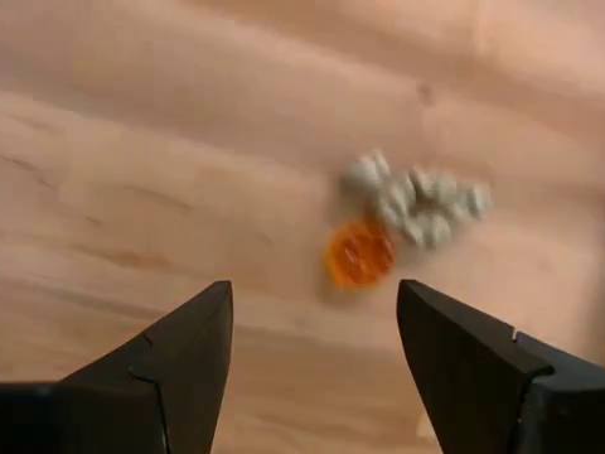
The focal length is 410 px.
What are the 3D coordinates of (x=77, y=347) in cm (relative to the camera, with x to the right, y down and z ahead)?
(-7.5, 4.0, 13.1)

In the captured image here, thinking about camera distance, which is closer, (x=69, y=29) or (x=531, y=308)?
(x=69, y=29)

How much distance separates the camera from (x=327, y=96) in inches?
5.68

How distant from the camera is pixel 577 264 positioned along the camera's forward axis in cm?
17.4

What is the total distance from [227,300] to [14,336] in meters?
0.08

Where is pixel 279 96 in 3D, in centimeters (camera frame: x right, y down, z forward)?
(-0.8, -4.5, 14.1)

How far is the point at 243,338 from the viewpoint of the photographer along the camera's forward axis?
0.471 feet

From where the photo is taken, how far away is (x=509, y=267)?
0.17 m

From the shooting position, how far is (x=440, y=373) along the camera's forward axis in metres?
0.08

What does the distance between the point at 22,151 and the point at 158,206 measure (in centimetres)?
4.5

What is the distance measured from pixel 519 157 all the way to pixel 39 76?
17.4 cm

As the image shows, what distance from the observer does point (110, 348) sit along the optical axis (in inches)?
5.25

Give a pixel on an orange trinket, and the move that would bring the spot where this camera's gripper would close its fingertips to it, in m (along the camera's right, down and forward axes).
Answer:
(359, 254), offset (0.015, -0.009, 0.040)

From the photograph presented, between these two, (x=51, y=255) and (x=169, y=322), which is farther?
(x=51, y=255)

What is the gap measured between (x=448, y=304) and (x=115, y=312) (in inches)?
4.10

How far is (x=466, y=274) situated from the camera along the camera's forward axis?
16.2cm

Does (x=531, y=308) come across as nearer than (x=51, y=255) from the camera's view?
No

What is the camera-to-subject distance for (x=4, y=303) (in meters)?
0.12
